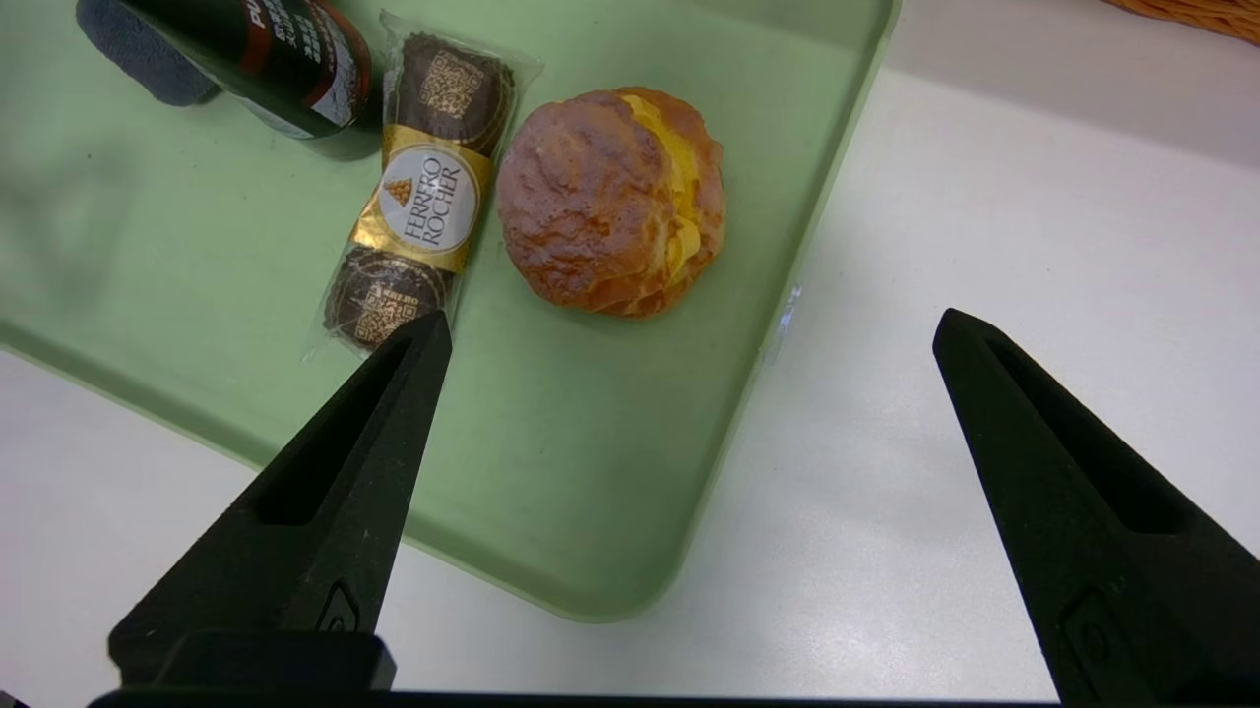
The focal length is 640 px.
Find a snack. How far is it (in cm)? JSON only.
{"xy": [610, 173], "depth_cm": 18.3}
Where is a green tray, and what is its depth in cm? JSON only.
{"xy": [177, 217], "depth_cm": 27.0}
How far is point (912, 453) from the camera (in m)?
0.223
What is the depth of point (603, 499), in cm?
23.7
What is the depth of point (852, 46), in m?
0.232
